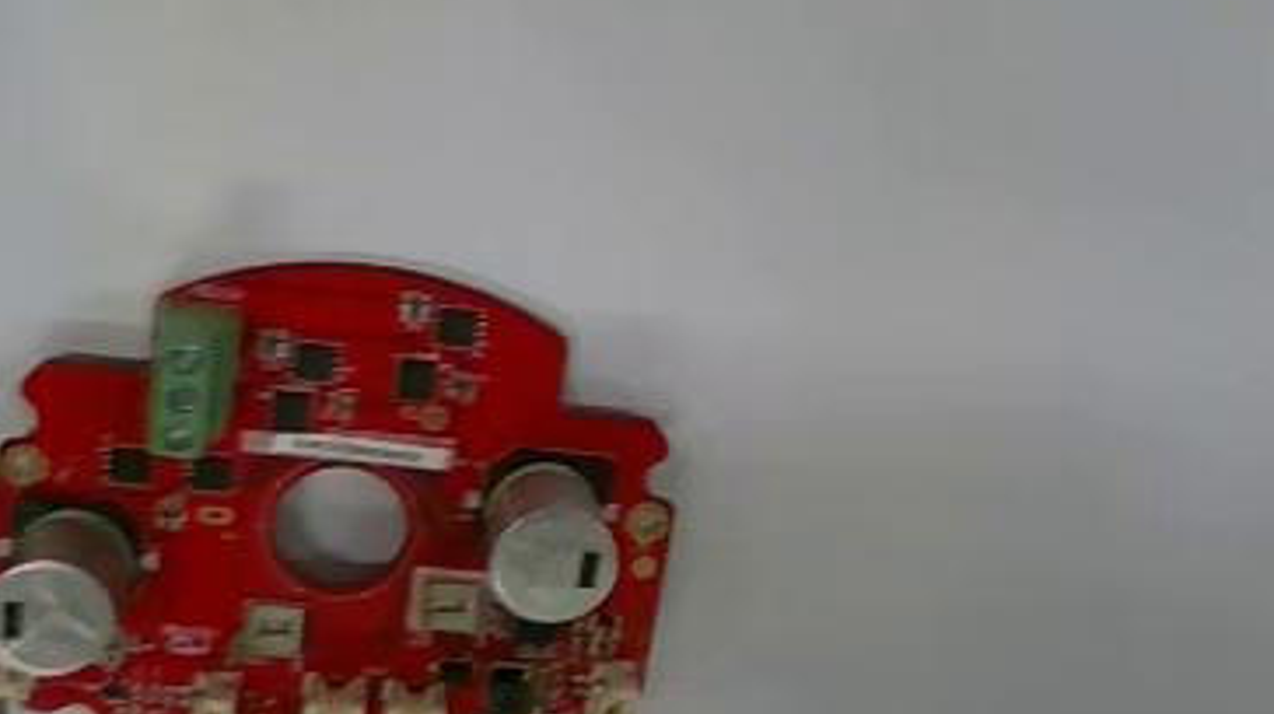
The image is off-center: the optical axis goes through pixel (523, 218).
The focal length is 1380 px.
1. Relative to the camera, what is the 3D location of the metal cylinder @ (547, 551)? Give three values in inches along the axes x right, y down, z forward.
(0.1, 1.6, 6.8)
